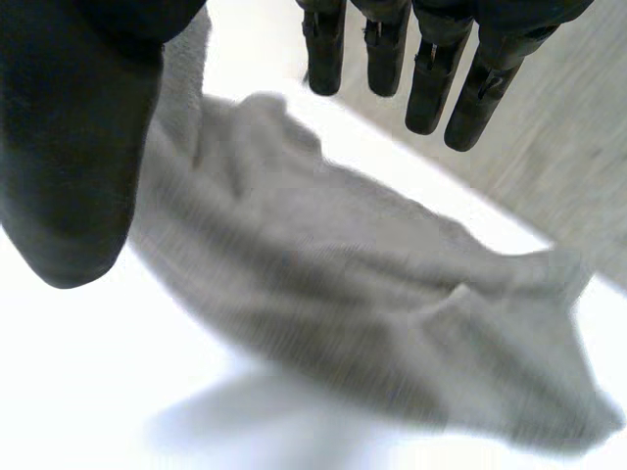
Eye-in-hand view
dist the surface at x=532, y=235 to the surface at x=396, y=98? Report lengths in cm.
About 39.4 centimeters.

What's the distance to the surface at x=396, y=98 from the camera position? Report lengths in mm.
828 millimeters.

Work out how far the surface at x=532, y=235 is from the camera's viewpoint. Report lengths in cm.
The depth is 64.1 centimeters.

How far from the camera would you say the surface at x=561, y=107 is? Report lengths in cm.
Maybe 61.0 centimeters.

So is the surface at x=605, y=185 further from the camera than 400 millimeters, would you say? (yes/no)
yes

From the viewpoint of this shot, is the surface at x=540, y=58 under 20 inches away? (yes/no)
no

